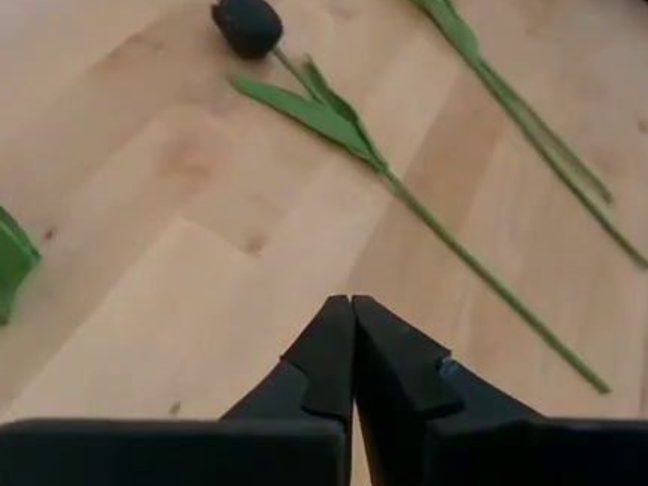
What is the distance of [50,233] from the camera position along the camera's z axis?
0.225 m

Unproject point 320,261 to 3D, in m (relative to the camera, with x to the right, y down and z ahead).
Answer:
(-0.002, 0.010, 0.269)

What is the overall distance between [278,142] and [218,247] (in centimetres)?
8.2

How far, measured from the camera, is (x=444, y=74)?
1.257 feet

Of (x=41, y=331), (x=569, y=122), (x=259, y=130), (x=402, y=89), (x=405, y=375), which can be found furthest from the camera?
(x=569, y=122)

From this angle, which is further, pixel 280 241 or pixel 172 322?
pixel 280 241

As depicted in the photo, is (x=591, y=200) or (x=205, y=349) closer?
(x=205, y=349)

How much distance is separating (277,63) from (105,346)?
0.212 m

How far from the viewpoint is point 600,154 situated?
1.325ft

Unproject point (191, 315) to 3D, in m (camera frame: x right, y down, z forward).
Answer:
(-0.064, 0.035, 0.231)

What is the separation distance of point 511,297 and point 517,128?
0.150 metres

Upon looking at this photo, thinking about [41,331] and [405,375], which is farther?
[41,331]

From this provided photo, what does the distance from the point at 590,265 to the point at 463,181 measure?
10.4 cm

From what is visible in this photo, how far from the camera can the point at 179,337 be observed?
0.224 metres

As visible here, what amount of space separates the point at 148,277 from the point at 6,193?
79 mm

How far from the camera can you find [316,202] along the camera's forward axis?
11.24 inches

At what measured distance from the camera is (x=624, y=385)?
0.988 ft

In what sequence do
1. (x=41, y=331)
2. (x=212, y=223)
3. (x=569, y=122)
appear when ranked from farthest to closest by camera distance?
(x=569, y=122) → (x=212, y=223) → (x=41, y=331)

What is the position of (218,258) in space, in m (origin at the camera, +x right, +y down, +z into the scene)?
(-0.054, 0.008, 0.249)

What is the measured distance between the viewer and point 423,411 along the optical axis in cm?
6.1

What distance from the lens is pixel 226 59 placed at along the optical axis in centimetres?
31.3

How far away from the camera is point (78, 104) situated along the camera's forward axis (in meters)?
0.261

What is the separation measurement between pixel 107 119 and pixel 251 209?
9.4 cm
